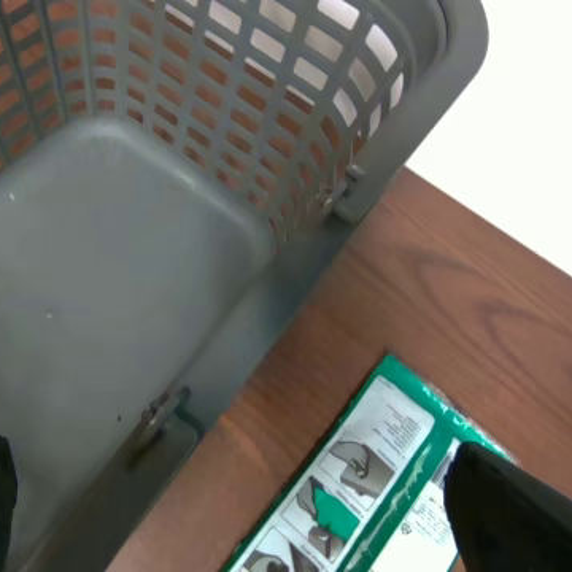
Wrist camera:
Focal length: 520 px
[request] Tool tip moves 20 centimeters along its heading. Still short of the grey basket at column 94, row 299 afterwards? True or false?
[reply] True
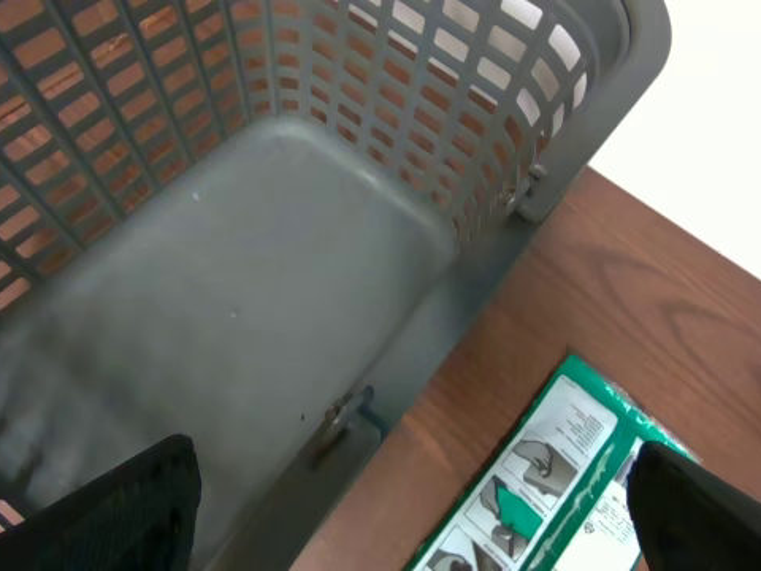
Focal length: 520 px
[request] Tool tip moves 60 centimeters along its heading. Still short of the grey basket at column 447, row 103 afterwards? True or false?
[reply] False
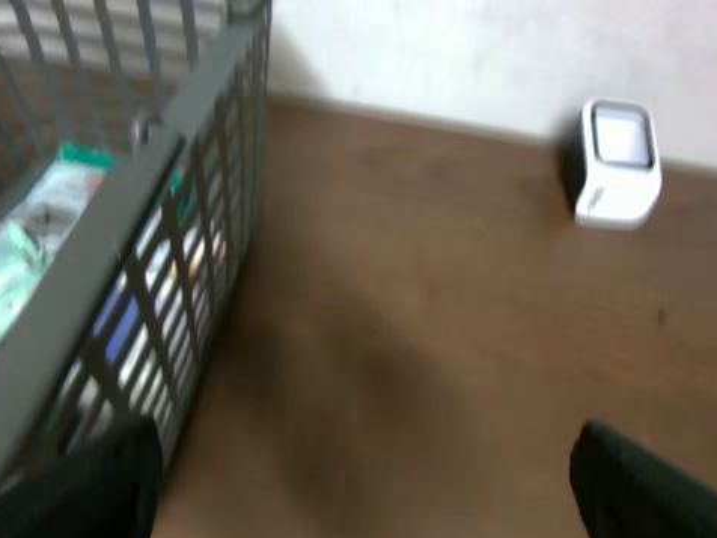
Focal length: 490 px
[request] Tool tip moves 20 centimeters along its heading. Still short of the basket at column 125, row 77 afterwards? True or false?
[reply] True
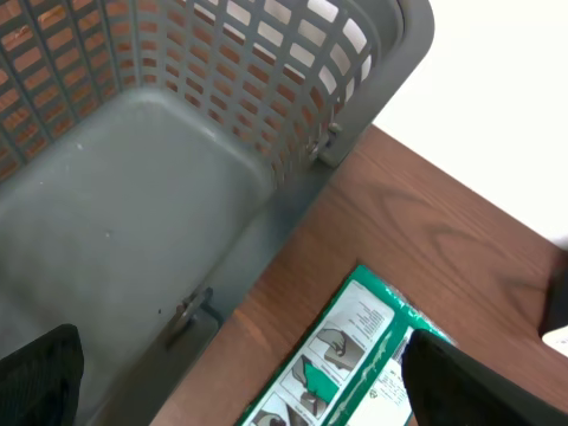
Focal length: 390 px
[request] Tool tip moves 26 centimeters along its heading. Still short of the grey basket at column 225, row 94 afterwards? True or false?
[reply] True
